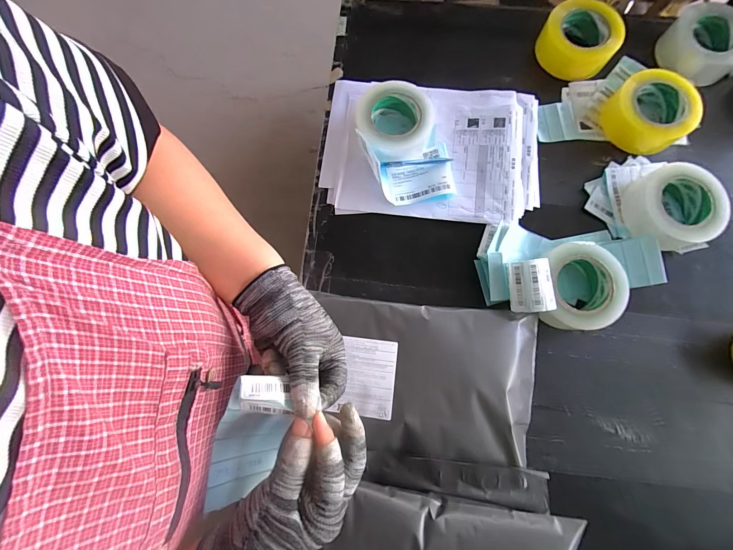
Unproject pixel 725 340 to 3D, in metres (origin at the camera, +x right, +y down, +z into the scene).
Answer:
(0.545, 0.099, 0.499)

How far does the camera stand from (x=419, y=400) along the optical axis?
16.91 inches

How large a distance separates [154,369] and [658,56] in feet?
3.00

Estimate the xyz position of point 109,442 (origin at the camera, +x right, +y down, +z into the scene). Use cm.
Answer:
(-15.3, 10.0, 19.5)

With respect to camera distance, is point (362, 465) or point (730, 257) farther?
point (730, 257)

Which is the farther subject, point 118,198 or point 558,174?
point 558,174

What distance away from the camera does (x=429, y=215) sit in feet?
1.77

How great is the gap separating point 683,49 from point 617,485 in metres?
0.73

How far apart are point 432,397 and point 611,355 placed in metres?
0.29

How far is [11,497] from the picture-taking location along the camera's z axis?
0.16 m

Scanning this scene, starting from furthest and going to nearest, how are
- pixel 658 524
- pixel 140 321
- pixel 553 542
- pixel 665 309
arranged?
pixel 665 309, pixel 658 524, pixel 553 542, pixel 140 321

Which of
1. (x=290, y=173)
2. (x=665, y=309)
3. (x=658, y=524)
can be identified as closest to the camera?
(x=658, y=524)

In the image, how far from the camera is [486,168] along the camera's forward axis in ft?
1.79

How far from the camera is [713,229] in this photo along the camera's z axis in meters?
0.47

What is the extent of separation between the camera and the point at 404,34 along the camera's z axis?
25.81 inches

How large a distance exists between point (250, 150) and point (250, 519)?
166.0cm

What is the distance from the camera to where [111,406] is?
8.07 inches

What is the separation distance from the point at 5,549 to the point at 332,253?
0.43 m

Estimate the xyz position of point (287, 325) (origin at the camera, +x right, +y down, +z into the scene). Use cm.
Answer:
(-7.1, 4.6, 29.8)

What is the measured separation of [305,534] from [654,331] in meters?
0.56

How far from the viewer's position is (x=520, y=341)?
1.489 ft

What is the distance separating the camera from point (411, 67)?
708 mm
